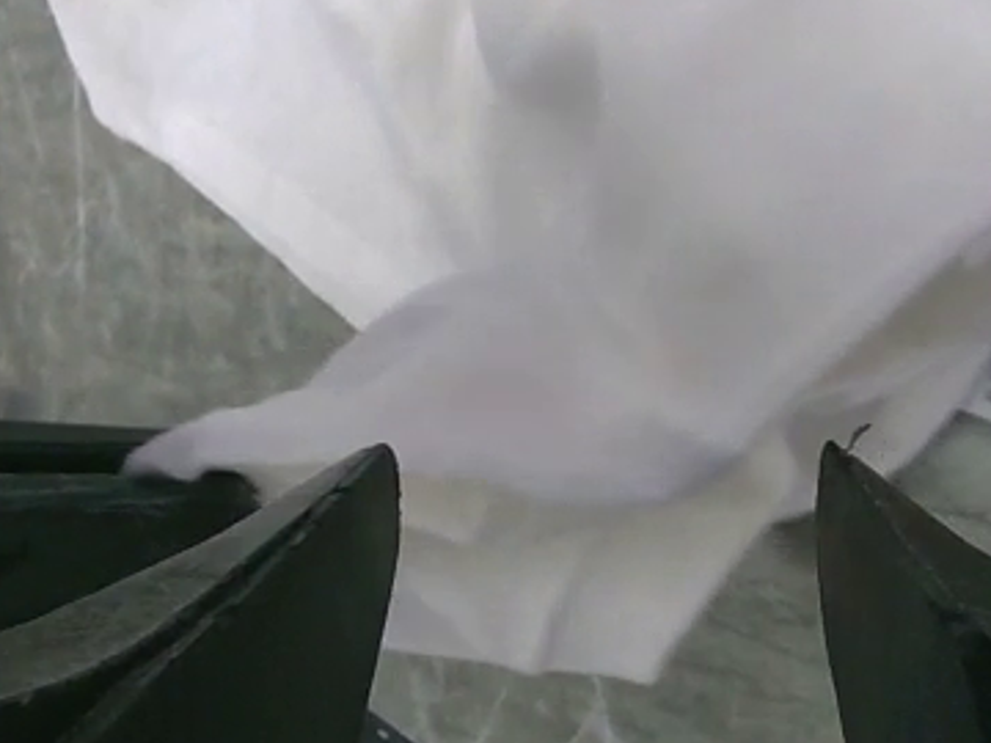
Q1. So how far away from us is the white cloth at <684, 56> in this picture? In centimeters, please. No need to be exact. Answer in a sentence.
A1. It's 15 cm away.

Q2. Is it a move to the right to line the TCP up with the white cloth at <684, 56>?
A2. Yes.

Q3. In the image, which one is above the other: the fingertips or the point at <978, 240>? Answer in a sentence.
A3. The point at <978, 240> appears above the fingertips in the image.

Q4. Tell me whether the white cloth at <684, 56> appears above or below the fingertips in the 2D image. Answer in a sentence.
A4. The white cloth at <684, 56> appears above the fingertips in the 2D image.

